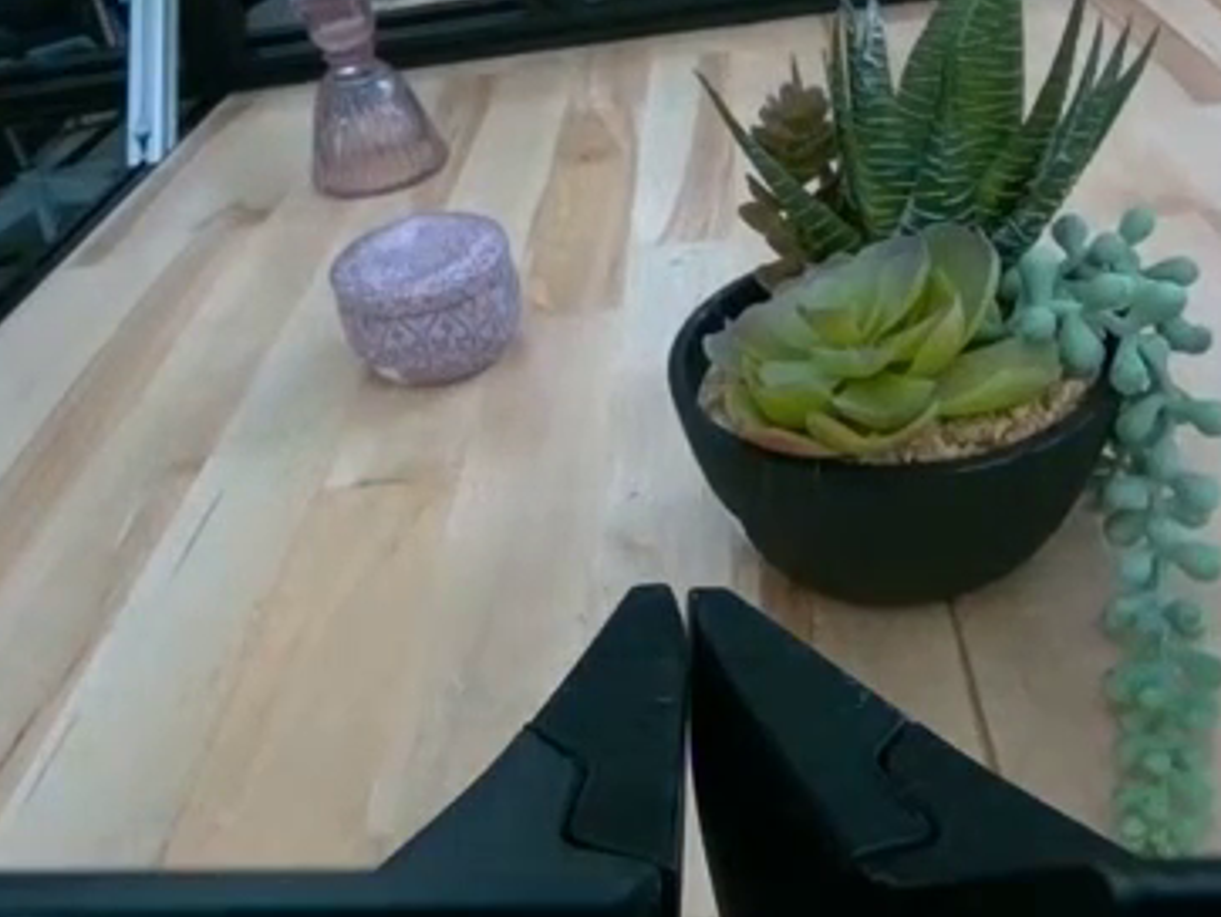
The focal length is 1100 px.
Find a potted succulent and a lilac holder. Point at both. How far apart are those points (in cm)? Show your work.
Potted succulent: pixel (922, 379), depth ≈ 22.0 cm
Lilac holder: pixel (426, 284), depth ≈ 35.2 cm
Offset in the image plane ≈ 12.6 cm
Depth offset = 35.2 − 22.0 = 13.2 cm
Straight-line distance = √(offset in the image plane² + depth offset²) = √(12.6² + 13.2²) = 18.2 cm
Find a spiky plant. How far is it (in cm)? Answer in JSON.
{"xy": [952, 156], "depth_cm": 24.3}
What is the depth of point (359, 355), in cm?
37.2
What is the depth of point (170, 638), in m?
0.29
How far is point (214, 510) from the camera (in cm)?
33.8
